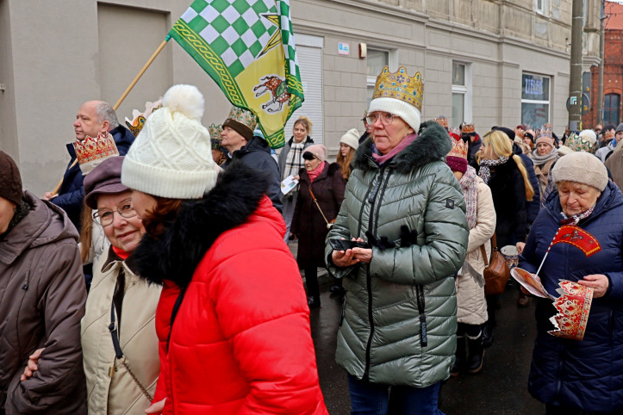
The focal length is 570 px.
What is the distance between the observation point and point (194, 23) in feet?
15.7

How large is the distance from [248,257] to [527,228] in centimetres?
499

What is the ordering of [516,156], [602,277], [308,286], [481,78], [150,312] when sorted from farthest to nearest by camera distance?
[481,78] → [308,286] → [516,156] → [602,277] → [150,312]

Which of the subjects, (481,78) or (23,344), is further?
(481,78)

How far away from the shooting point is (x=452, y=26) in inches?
554

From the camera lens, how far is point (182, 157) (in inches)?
69.2

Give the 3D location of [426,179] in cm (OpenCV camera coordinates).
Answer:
(56, -14, 275)

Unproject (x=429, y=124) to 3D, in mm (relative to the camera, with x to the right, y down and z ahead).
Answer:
(614, -432, 2929)

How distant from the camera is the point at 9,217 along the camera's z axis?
2573 millimetres

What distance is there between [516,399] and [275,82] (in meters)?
3.25

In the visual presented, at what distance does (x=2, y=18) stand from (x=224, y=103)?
3311 millimetres

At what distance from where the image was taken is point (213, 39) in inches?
190

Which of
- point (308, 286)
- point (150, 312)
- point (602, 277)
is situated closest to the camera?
point (150, 312)

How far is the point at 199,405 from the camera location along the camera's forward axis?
167 cm

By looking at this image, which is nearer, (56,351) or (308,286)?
(56,351)

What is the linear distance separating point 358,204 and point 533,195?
378cm

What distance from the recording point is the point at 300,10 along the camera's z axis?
9919 mm

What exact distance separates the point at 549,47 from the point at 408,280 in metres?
19.3

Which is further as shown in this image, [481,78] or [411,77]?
[481,78]

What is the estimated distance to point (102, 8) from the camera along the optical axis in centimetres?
766

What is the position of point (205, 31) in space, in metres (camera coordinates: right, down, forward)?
(-0.87, -1.46, 4.81)

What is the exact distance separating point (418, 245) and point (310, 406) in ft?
4.34

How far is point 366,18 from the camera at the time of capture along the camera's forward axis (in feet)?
37.4
